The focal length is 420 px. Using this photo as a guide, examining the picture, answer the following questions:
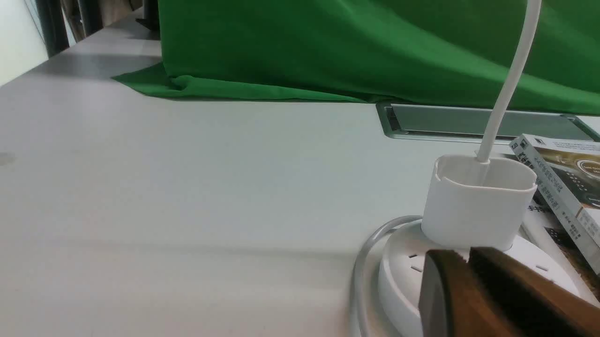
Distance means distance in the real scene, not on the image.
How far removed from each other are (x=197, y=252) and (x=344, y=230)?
5.08 inches

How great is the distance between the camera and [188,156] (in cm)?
49.1

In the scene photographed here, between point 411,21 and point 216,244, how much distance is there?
406 mm

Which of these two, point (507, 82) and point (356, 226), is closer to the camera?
point (507, 82)

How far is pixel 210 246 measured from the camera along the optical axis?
35.9 centimetres

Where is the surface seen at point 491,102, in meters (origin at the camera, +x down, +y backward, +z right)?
(-0.104, -0.619, 0.277)

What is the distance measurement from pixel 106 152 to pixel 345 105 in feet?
1.088

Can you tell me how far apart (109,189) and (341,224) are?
0.236 m

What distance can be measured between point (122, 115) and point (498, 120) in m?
0.479

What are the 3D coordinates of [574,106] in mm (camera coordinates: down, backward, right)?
(-99, -622, 399)

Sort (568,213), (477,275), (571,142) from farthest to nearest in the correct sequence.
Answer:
(571,142) → (568,213) → (477,275)

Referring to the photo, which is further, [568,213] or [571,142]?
[571,142]

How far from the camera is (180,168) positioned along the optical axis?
468 millimetres

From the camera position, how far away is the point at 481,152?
314 millimetres

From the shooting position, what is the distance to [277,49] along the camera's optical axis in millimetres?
623

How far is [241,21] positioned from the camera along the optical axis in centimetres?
60.7

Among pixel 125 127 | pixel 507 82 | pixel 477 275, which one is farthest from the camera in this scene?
pixel 125 127

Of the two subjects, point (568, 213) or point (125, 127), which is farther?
point (125, 127)

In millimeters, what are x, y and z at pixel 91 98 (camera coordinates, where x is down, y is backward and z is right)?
(-111, -628, -311)

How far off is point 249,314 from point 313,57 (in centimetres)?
42.2

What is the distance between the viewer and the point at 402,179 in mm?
461

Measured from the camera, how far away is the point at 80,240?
1.189ft

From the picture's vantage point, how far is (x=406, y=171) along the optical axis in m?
0.475
